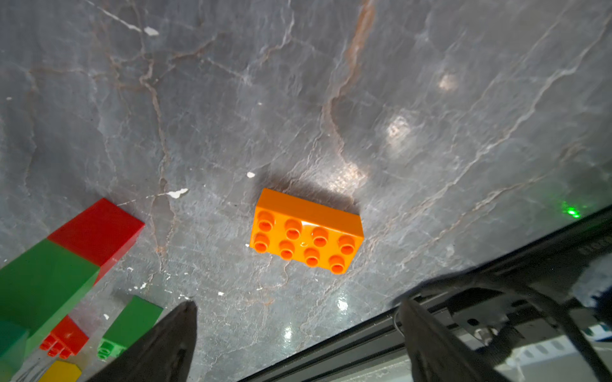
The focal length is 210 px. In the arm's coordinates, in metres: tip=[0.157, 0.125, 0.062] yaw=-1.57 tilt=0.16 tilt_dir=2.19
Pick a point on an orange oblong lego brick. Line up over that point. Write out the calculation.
Orange oblong lego brick: at (313, 234)
Going straight down, the gripper lands at: (310, 243)
Error right in the picture ≈ 0.002 m
Error up in the picture ≈ 0.008 m
Picture right, in the arm's axes = (cos(yaw), sin(yaw)) = (cos(-1.57), sin(-1.57)) = (0.001, -1.000)
Picture up, in the arm's axes = (-sin(yaw), cos(yaw)) = (1.000, 0.001)
Move = error right * picture right + error up * picture up = 0.002 * (0.001, -1.000) + 0.008 * (1.000, 0.001) = (0.008, -0.002) m
Target = tip + move = (0.157, 0.125) + (0.008, -0.002) = (0.165, 0.123) m
Length of the move = sqrt(0.008^2 + (-0.002)^2) = 0.008 m
Lined up before moving (within 0.02 m)? 0.008 < 0.02, so yes
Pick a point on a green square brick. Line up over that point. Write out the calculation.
Green square brick: at (139, 316)
Going straight down, the gripper lands at: (310, 243)
Error right in the picture ≈ -0.164 m
Error up in the picture ≈ -0.116 m
Picture right, in the arm's axes = (cos(yaw), sin(yaw)) = (cos(-1.57), sin(-1.57)) = (0.001, -1.000)
Picture up, in the arm's axes = (-sin(yaw), cos(yaw)) = (1.000, 0.001)
Move = error right * picture right + error up * picture up = -0.164 * (0.001, -1.000) + (-0.116) * (1.000, 0.001) = (-0.116, 0.164) m
Target = tip + move = (0.157, 0.125) + (-0.116, 0.164) = (0.041, 0.289) m
Length of the move = sqrt((-0.116)^2 + 0.164^2) = 0.201 m
Lined up before moving (within 0.02 m)? 0.201 >= 0.02, so no
